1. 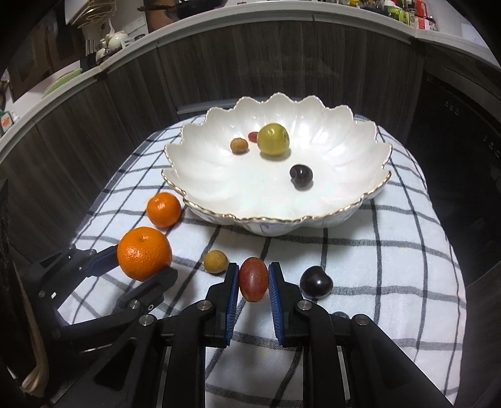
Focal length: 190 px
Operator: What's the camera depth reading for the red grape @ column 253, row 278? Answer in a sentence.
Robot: The z-distance from the camera to the red grape @ column 253, row 278 is 10.9 centimeters.
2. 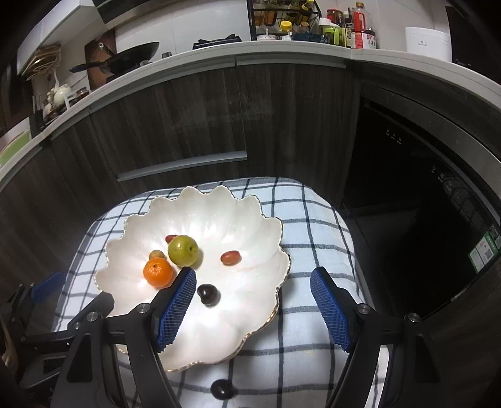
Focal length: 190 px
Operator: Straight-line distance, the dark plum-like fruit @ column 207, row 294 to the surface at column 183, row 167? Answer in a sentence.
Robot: The dark plum-like fruit @ column 207, row 294 and the surface at column 183, row 167 sit about 57.5 centimeters from each other.
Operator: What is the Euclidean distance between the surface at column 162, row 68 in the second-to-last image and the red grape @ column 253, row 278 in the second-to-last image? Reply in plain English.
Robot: Straight-line distance, the surface at column 162, row 68 in the second-to-last image to the red grape @ column 253, row 278 in the second-to-last image: 86.1 centimeters.
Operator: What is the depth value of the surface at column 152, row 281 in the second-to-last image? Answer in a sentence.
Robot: The camera is separated from the surface at column 152, row 281 in the second-to-last image by 11.5 centimeters.
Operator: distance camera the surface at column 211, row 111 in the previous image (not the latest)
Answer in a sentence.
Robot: The depth at the surface at column 211, row 111 in the previous image (not the latest) is 28.8 centimeters.
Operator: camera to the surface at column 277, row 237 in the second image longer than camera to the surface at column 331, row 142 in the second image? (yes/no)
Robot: No
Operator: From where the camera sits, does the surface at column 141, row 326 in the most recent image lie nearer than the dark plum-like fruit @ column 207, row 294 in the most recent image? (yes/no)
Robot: Yes
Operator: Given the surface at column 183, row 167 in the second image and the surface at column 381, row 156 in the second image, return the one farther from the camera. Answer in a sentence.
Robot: Between the surface at column 183, row 167 in the second image and the surface at column 381, row 156 in the second image, the greater distance from the camera belongs to the surface at column 183, row 167 in the second image.
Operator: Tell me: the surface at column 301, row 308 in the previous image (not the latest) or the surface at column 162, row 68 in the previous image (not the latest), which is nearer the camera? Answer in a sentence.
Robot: Out of the surface at column 301, row 308 in the previous image (not the latest) and the surface at column 162, row 68 in the previous image (not the latest), closest to the camera is the surface at column 301, row 308 in the previous image (not the latest).
